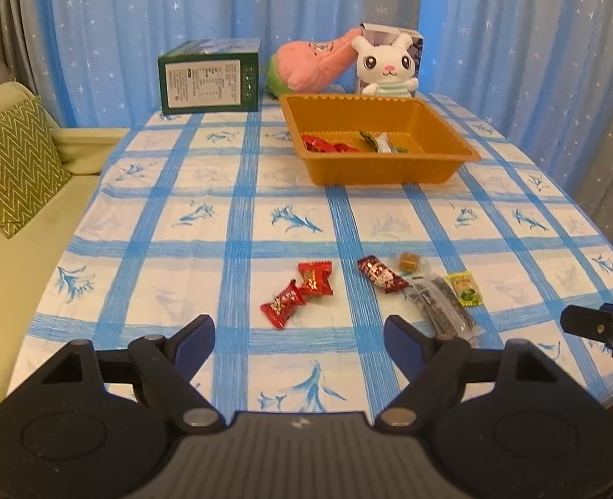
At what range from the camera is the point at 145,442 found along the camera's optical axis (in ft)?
0.163

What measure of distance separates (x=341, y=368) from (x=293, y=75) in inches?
22.98

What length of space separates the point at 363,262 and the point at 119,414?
29.4 cm

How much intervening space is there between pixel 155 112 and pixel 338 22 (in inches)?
22.91

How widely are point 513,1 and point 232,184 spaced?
93.7cm

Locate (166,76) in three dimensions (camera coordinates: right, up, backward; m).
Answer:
(-0.275, 0.339, -0.564)

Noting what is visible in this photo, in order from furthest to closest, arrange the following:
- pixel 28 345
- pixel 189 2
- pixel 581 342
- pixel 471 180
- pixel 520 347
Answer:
1. pixel 189 2
2. pixel 471 180
3. pixel 581 342
4. pixel 28 345
5. pixel 520 347

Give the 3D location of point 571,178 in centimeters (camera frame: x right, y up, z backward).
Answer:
(100.3, 25.5, -96.3)

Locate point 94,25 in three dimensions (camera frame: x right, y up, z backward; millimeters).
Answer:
(-754, 794, -829)

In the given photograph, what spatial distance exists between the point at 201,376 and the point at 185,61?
57.2cm

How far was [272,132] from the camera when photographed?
568mm

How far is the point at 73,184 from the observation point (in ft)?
3.305

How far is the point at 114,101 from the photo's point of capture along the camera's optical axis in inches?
41.04

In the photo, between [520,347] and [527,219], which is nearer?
[520,347]

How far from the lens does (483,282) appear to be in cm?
33.8

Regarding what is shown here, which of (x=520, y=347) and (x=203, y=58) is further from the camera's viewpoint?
(x=203, y=58)

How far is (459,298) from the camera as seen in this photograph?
1.036 ft

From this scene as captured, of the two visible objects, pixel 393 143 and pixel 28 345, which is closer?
pixel 28 345

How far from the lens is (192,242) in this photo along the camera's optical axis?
0.357 m

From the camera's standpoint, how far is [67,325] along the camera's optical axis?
10.10 inches

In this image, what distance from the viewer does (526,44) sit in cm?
68.9

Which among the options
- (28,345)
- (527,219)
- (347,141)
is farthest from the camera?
(347,141)

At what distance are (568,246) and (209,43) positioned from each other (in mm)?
820
